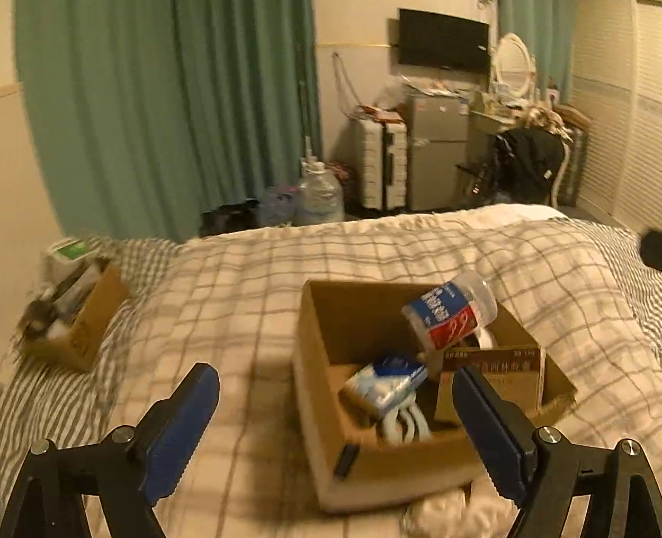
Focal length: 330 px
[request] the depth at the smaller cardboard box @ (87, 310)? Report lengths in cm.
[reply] Roughly 44.0 cm from the viewpoint.
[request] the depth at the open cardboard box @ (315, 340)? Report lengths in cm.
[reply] Roughly 23.2 cm from the viewpoint.
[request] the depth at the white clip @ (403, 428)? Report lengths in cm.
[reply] Roughly 28.8 cm from the viewpoint.
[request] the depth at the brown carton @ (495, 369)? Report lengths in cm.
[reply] Roughly 26.2 cm from the viewpoint.
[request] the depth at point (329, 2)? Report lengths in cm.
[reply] Roughly 167.3 cm from the viewpoint.
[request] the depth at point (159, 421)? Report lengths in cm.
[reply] Roughly 7.0 cm from the viewpoint.
